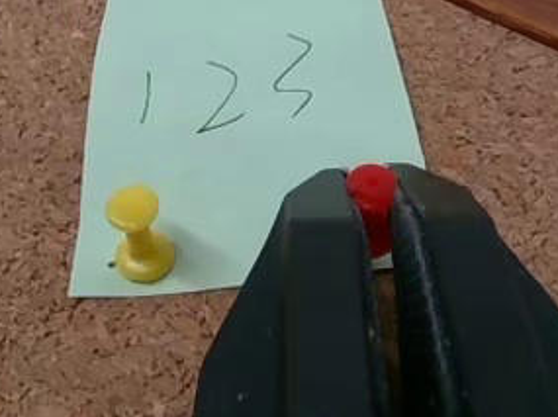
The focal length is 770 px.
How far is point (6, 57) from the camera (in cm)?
13.1
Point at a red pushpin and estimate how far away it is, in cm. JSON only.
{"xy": [369, 185], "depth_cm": 9.7}
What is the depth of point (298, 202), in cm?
8.8
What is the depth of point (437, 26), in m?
0.134
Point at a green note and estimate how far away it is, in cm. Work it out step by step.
Position in the image: (237, 94)
Edges: (87, 133), (404, 79)
Size in pixels = √((404 − 87)² + (133 − 79)²) = 322 px
Real size ≈ 5.0 cm
Depth = focal length × real size / size in pixels = 770 × 5.0 / 322 = 12.0 cm
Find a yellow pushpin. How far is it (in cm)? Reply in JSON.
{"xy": [139, 233], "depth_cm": 9.7}
